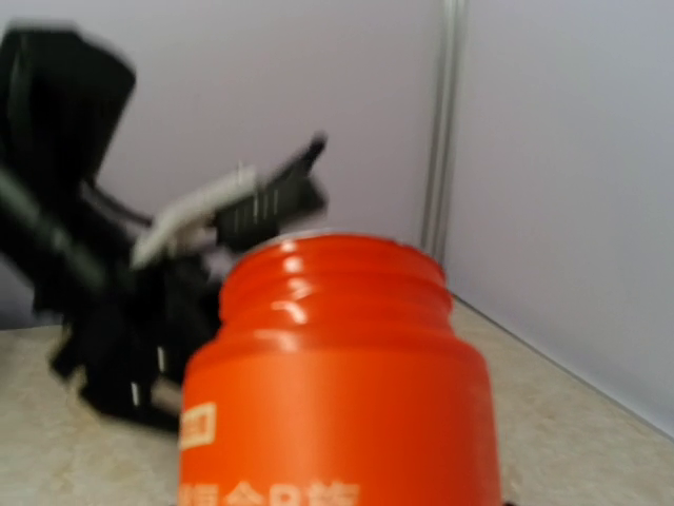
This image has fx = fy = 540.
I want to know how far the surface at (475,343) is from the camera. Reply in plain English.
72.3 cm or so.
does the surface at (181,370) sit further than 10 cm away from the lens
Yes
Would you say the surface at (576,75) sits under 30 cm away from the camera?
No
